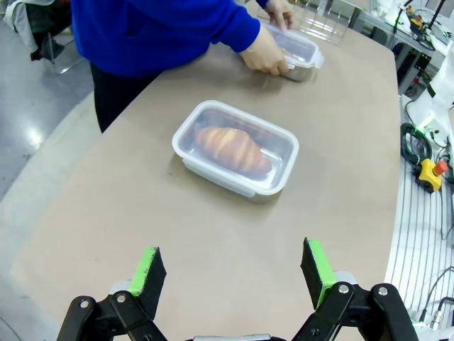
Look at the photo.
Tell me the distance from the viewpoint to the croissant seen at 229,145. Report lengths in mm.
430
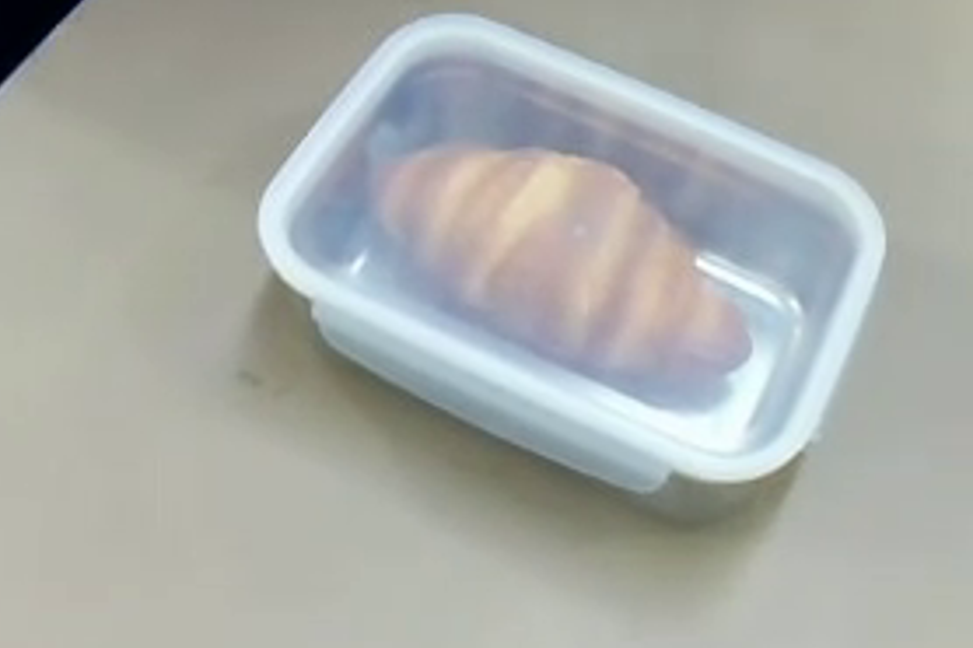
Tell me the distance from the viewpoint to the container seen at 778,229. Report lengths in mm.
446
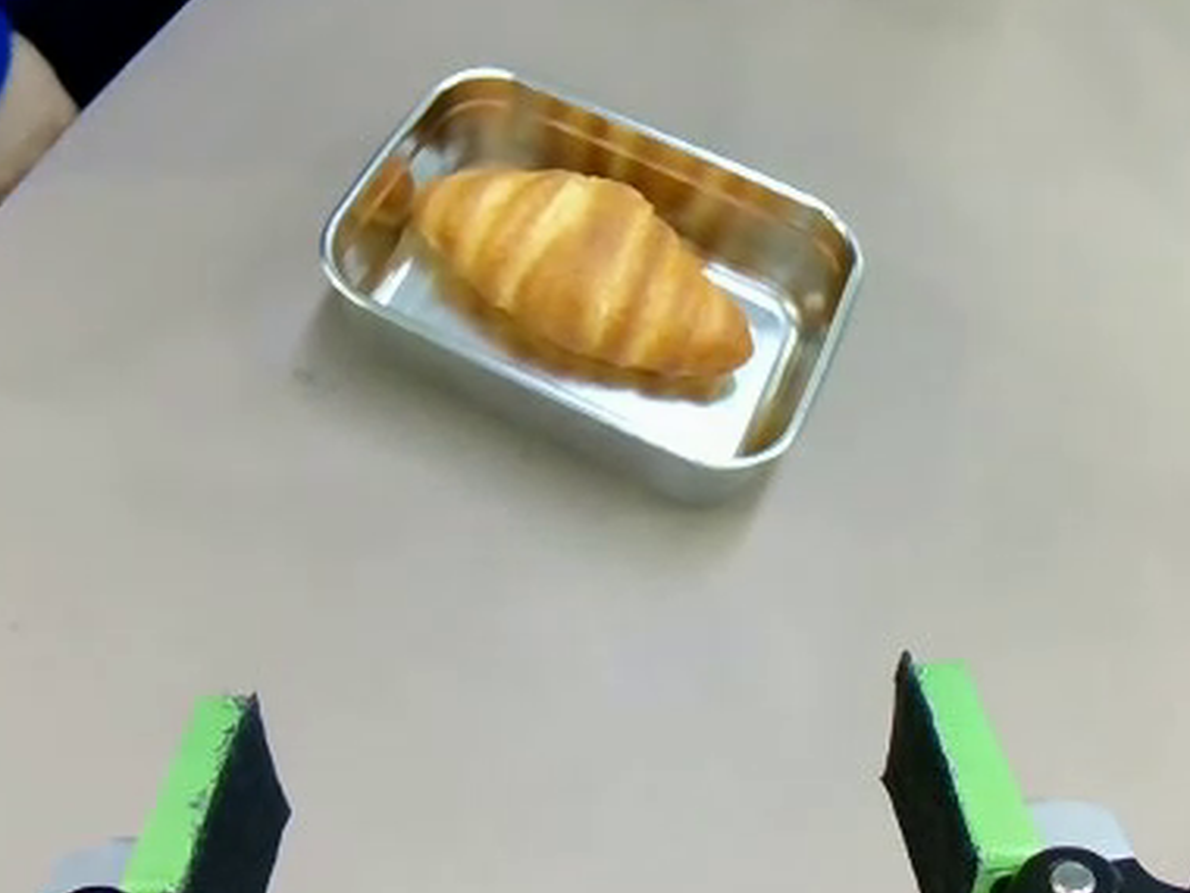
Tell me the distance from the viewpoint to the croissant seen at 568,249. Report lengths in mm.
428
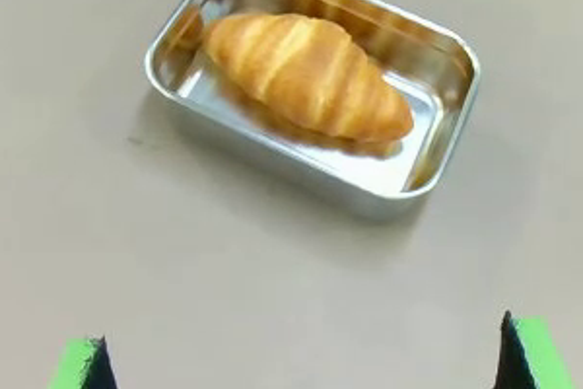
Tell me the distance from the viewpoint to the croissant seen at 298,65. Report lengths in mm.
429
